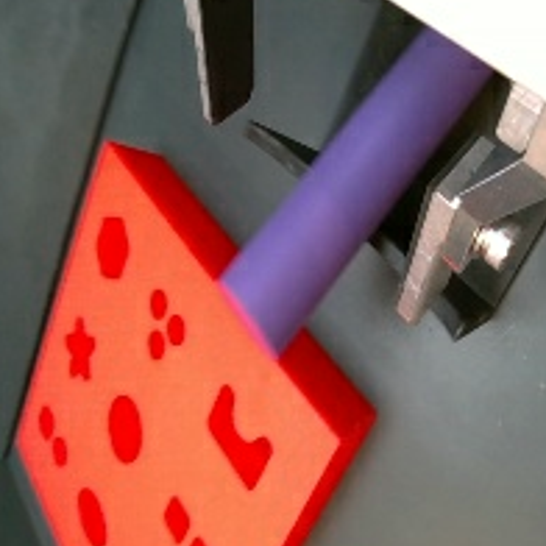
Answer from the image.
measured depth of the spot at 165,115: 351 millimetres
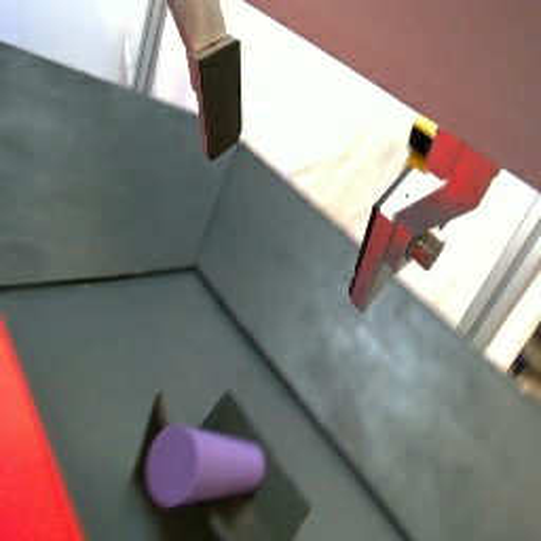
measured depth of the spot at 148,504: 272 millimetres
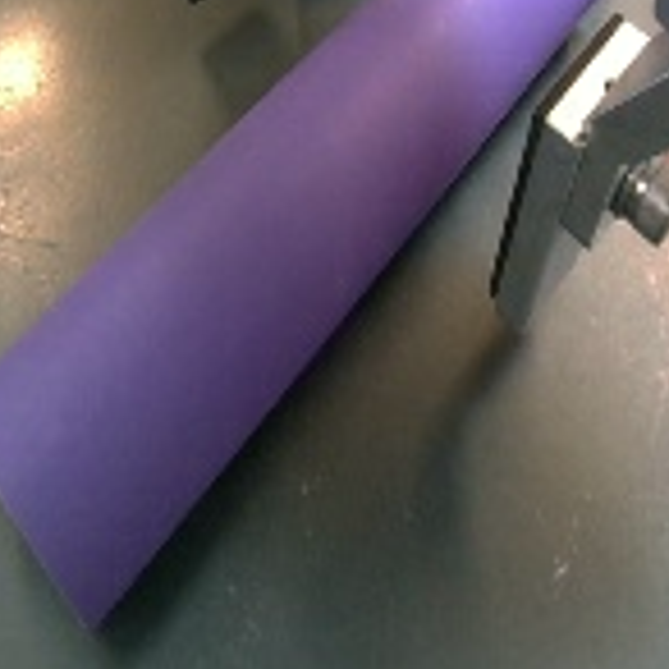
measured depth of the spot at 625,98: 91 millimetres
